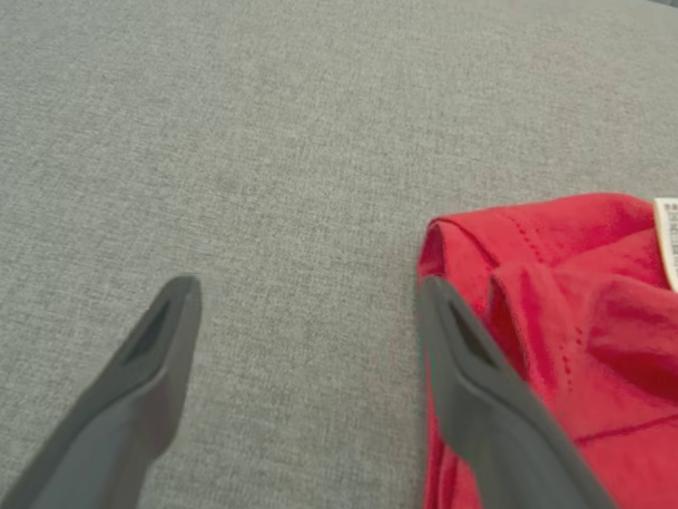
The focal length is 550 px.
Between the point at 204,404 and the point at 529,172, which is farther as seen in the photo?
the point at 529,172

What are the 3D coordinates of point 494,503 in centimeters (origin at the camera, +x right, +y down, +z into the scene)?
(2.1, 3.3, 7.2)

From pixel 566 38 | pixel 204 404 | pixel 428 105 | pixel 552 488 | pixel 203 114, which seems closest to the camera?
pixel 552 488

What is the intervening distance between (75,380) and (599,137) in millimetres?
223

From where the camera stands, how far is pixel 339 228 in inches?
7.15

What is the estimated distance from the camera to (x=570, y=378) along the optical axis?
12.1cm

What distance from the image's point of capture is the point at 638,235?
15.7cm

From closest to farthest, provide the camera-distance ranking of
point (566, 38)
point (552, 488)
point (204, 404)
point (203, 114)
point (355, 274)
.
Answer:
1. point (552, 488)
2. point (204, 404)
3. point (355, 274)
4. point (203, 114)
5. point (566, 38)

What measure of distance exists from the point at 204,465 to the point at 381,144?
135 mm

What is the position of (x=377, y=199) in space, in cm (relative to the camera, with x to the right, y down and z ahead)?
(1.4, -1.9, 19.3)

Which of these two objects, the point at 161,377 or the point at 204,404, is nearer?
the point at 161,377

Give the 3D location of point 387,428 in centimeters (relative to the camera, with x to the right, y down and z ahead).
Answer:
(1.3, 4.6, 14.4)

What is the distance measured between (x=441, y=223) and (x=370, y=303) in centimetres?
3.2

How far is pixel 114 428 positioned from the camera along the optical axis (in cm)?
7.0

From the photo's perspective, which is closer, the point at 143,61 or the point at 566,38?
the point at 143,61

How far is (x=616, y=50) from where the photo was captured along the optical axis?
30.5cm

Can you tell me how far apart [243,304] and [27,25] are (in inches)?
7.44

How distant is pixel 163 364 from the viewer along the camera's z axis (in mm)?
80

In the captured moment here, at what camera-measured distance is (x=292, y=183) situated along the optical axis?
0.192 metres

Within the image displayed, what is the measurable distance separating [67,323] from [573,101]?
9.12 inches

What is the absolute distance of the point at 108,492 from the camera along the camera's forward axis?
0.213 ft

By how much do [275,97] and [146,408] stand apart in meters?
0.171

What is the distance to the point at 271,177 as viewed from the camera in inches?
7.57
